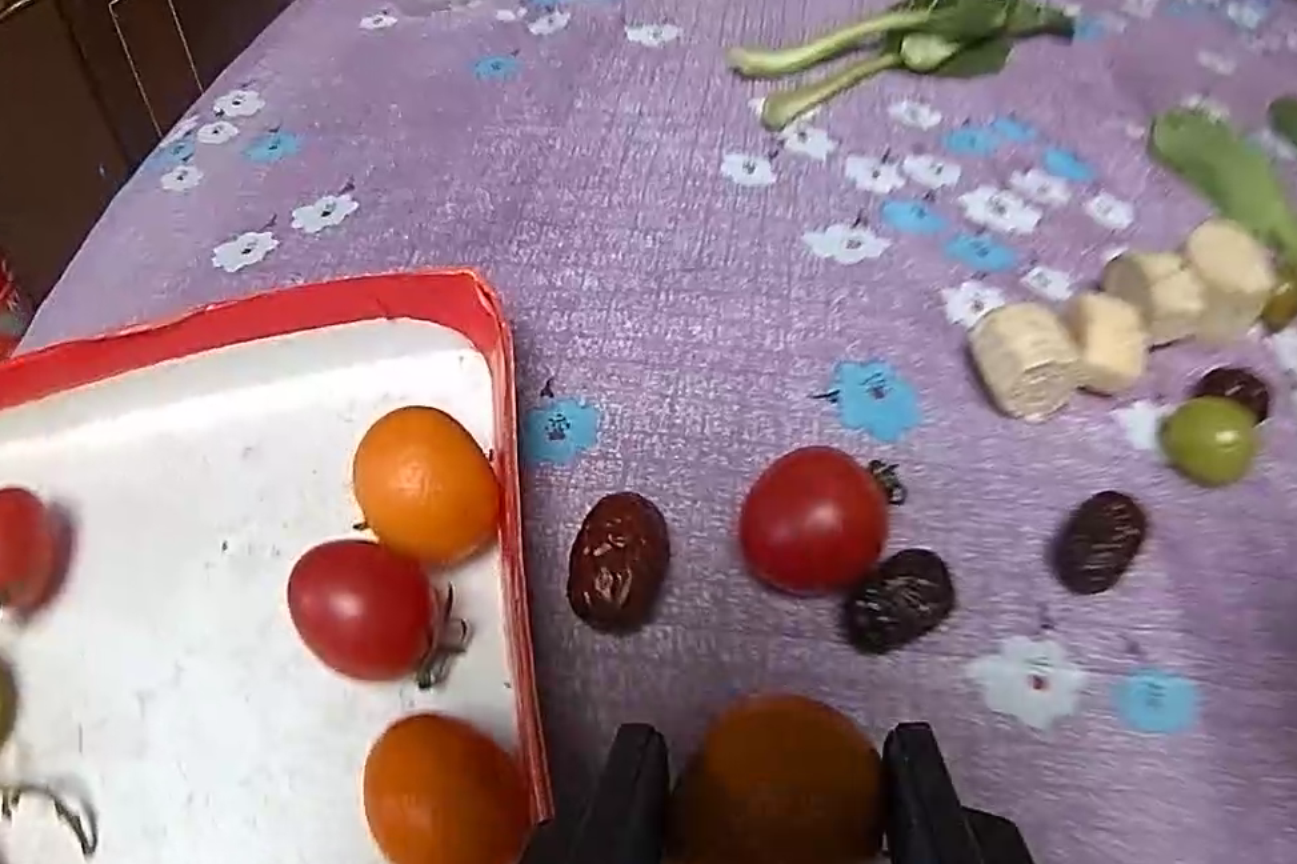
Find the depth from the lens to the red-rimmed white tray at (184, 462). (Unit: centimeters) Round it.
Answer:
19 cm
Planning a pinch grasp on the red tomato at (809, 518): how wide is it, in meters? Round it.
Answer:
0.03 m
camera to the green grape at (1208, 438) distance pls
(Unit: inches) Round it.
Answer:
8 in
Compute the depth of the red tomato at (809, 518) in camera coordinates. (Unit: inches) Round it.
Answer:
7 in
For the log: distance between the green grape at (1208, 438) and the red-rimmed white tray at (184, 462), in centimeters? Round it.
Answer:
28 cm
